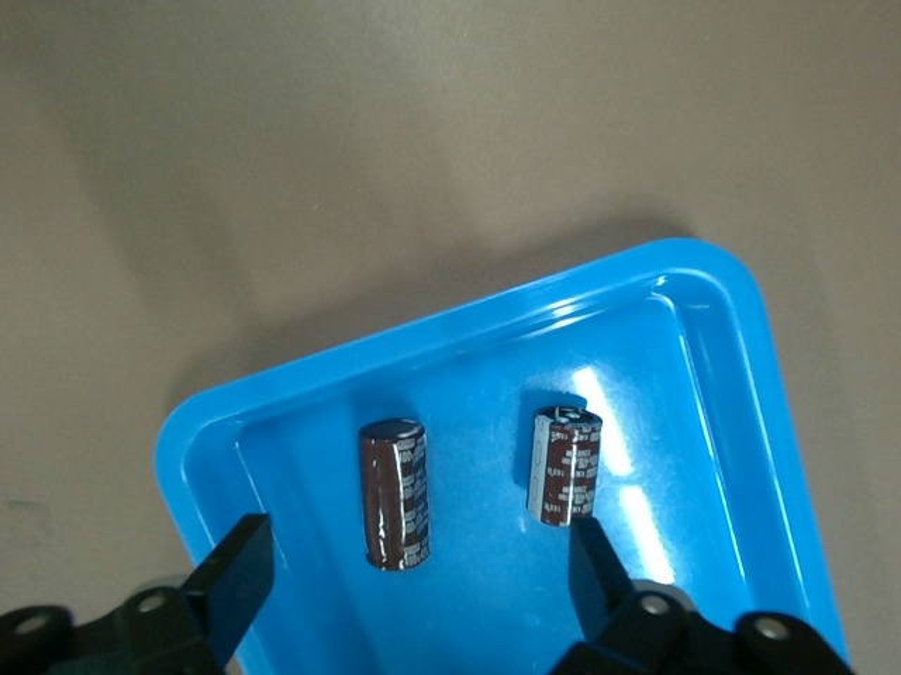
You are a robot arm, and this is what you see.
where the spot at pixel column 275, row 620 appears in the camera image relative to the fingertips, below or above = below
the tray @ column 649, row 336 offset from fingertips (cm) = 9.8 to the right, 5.8 up, 8.6 forward
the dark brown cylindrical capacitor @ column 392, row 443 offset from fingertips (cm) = 1.6 to the left, 1.5 up, 6.3 forward
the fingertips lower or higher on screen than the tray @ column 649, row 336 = lower
